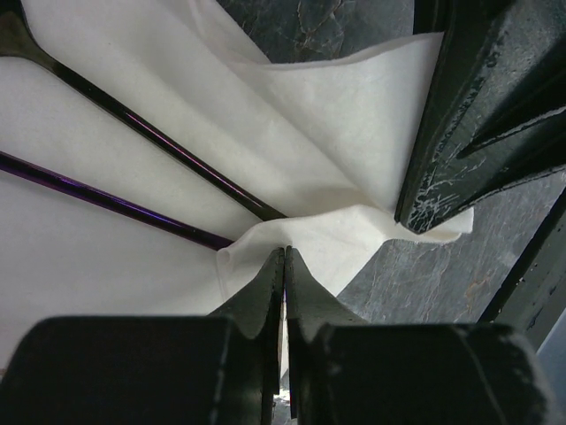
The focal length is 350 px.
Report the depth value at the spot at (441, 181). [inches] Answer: 4.1 inches or so.
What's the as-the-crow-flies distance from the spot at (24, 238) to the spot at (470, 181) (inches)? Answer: Just about 5.6 inches.
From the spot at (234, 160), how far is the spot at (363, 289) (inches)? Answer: Close to 4.4 inches.
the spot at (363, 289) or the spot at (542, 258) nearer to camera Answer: That would be the spot at (363, 289).
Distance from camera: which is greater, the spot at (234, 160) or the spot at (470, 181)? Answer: The more distant is the spot at (234, 160).
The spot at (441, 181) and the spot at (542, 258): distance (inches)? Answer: I get 10.5 inches.
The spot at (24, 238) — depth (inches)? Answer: It's roughly 4.4 inches from the lens.
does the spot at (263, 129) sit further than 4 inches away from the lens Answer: yep
